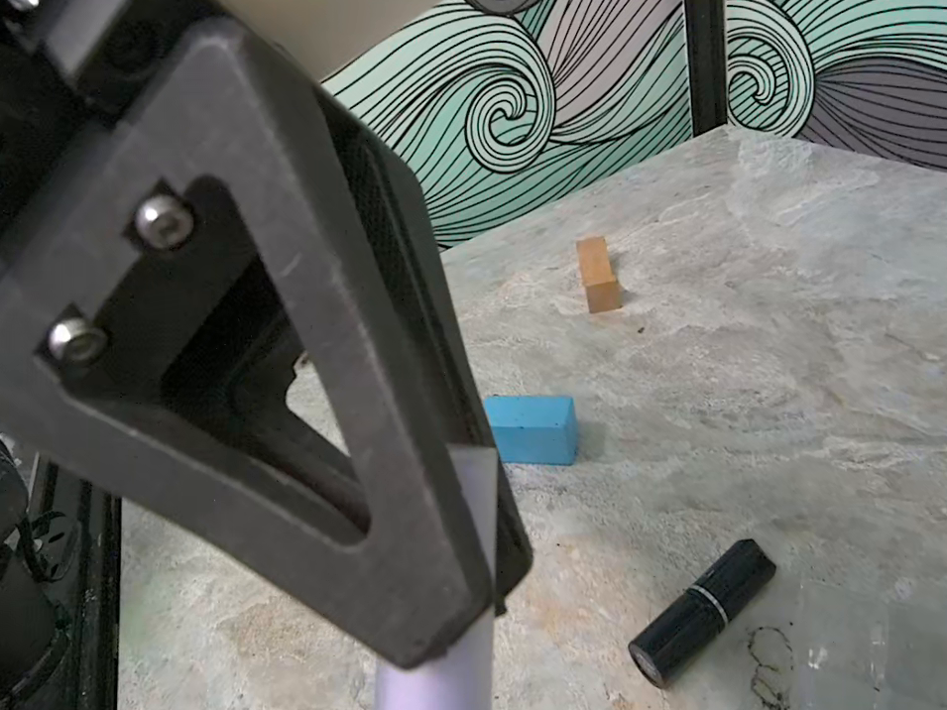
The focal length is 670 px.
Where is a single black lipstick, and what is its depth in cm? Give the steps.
Location: (705, 609)
Endpoints: (641, 671), (763, 550)
Size in the image = √((763 - 641)² + (671 - 550)²) = 172 px
Actual size ≈ 7.1 cm
Depth = focal length · actual size / size in the image = 670 · 7.1 / 172 = 27.7 cm
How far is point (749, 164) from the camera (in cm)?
50.7
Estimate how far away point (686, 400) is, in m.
0.36
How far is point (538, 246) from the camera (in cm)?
50.8
